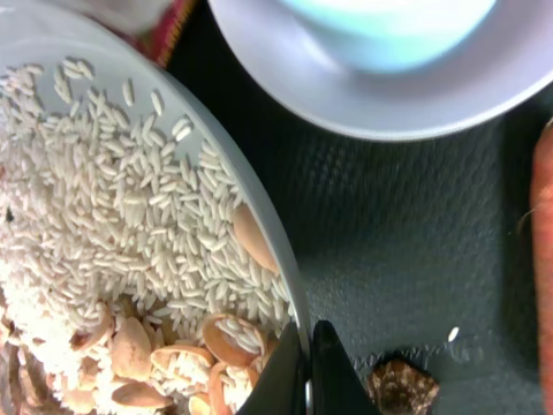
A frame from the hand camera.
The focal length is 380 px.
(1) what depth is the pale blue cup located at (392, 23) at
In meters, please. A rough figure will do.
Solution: about 0.14 meters
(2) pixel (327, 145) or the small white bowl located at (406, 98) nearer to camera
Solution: the small white bowl located at (406, 98)
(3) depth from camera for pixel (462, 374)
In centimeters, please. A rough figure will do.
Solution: about 17 centimeters
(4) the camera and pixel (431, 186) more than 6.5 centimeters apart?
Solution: yes
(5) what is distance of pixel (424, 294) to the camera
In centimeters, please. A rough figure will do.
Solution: about 17 centimeters
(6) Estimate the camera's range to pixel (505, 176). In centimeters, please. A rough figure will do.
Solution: about 15 centimeters
